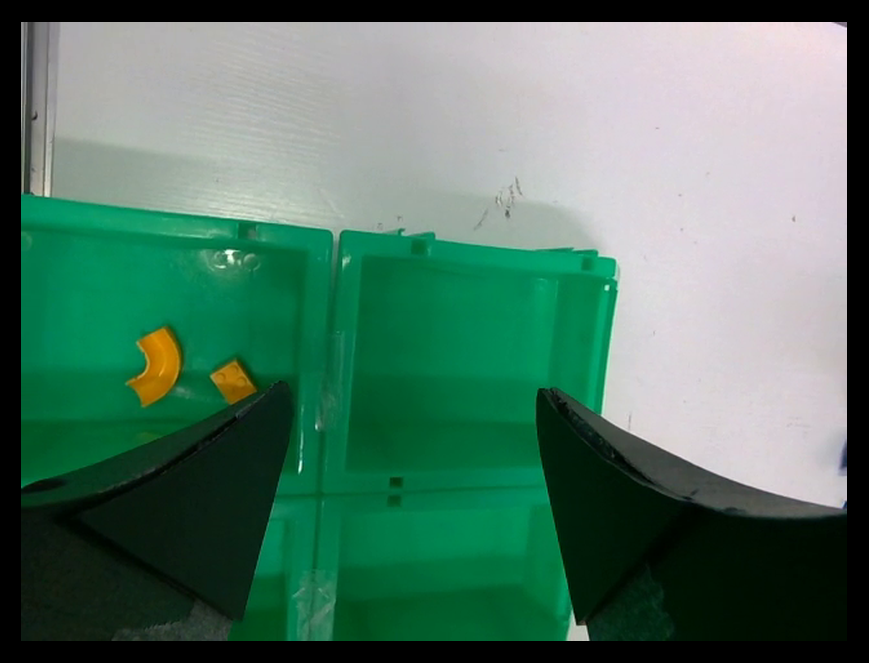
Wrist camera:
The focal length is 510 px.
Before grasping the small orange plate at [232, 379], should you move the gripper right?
No.
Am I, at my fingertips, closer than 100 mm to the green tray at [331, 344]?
Yes.
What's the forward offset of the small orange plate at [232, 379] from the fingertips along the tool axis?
74 mm.
